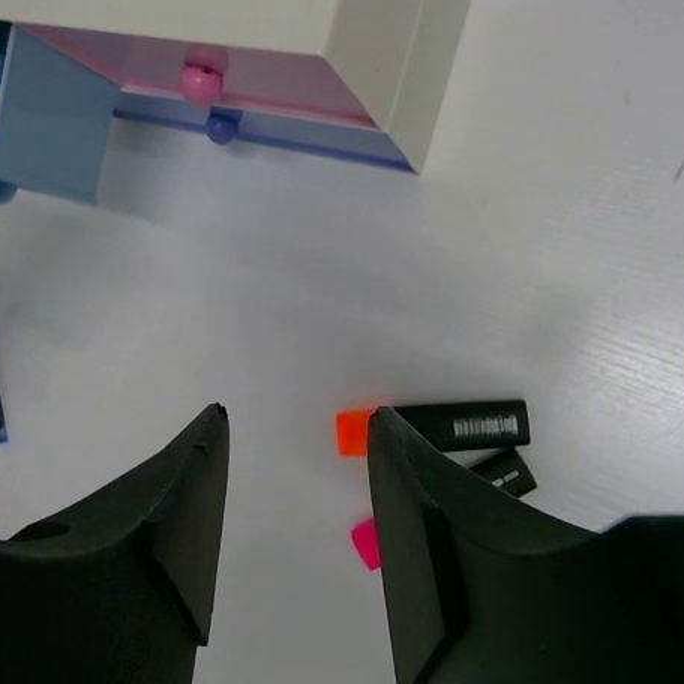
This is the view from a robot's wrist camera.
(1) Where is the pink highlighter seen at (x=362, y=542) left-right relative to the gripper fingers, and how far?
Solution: right by 0.033 m
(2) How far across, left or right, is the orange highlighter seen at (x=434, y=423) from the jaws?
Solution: right by 0.071 m
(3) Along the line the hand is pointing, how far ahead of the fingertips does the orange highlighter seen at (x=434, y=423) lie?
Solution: 0.090 m
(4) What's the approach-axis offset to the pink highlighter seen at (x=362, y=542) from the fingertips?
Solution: 0.048 m
